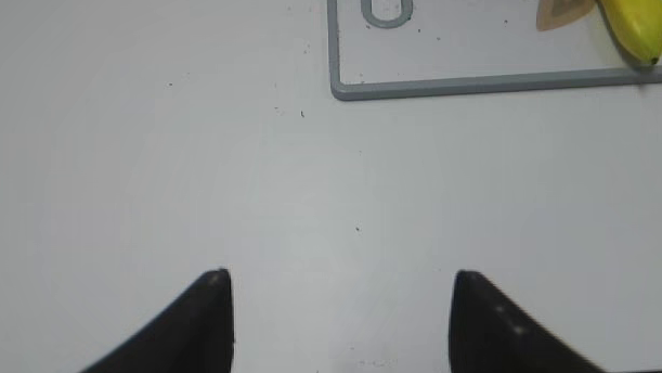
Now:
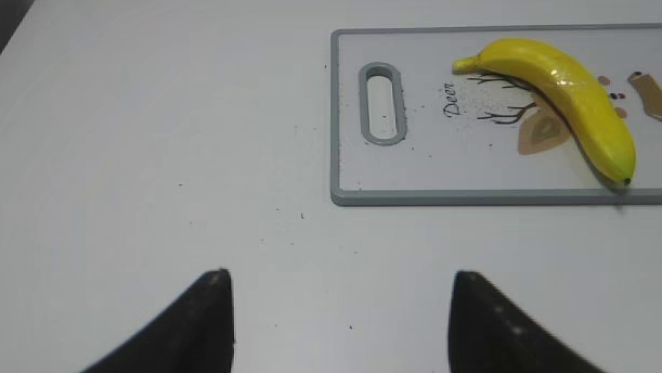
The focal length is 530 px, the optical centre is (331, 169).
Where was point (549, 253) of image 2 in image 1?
[563, 143]
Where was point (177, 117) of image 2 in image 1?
[156, 3]
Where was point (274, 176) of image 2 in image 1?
[269, 69]
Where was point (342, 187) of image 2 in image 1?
[343, 80]
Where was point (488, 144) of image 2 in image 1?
[503, 20]
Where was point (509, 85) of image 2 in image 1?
out of view
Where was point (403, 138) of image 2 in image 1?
[409, 18]
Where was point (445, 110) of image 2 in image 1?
out of view
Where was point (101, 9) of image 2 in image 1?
out of view
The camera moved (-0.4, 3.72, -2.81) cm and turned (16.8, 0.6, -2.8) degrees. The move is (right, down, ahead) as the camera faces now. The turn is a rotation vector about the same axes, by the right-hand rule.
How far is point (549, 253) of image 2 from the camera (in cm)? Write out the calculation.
In image 1: (563, 143)
Lens distortion: small
Without the rotation = (563, 143) rotated by (-16.8, -0.6, 2.8) degrees = (561, 313)
Disparity in y = 313 - 253 = 60 px
Pixels from centre = 313 - 169 = 144 px
Depth = (focal length * move down - pixels from centre * move ahead) / disparity = (530 * 3.72 - 144 * (-2.81)) / 60 = (1971.6 - (-404.64)) / 60 = 2376.24 / 60 = 39.6 cm
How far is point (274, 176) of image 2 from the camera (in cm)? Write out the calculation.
In image 1: (269, 69)
Lens distortion: small
Without the rotation = (269, 69) rotated by (-16.8, -0.6, 2.8) degrees = (265, 223)
Disparity in y = 223 - 176 = 47 px
Pixels from centre = 223 - 169 = 54 px
Depth = (focal length * move down - pixels from centre * move ahead) / disparity = (530 * 3.72 - 54 * (-2.81)) / 47 = (1971.6 - (-151.74)) / 47 = 2123.34 / 47 = 45.2 cm
